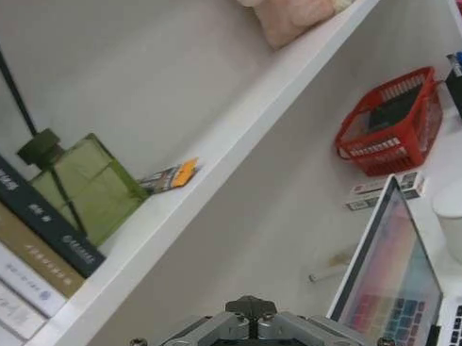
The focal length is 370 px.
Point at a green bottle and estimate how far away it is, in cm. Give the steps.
Position in the image: (81, 179)
Opposite edges: (37, 134), (123, 220)
Size in pixels = √((123 − 37)² + (220 − 134)²) = 122 px
True size ≈ 12.0 cm
Depth = focal length × true size ÷ size in pixels = 370 × 12.0 ÷ 122 = 36.4 cm
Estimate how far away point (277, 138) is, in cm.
74.1
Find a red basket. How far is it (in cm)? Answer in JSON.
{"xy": [400, 146], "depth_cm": 73.6}
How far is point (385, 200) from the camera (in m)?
0.375
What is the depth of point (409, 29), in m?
0.796
